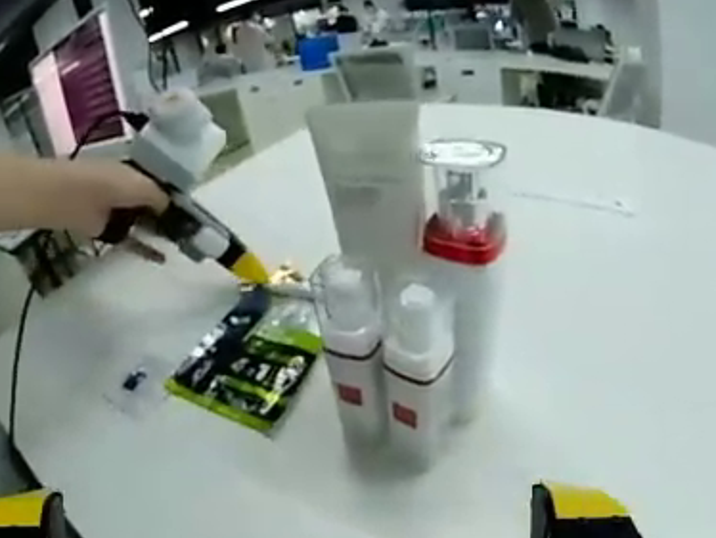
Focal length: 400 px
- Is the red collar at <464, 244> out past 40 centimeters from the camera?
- no
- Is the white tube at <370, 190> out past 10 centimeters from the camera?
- yes
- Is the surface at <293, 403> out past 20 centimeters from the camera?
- yes
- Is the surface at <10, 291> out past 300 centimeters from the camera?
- no
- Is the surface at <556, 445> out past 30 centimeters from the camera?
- no
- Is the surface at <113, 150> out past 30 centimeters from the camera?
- yes
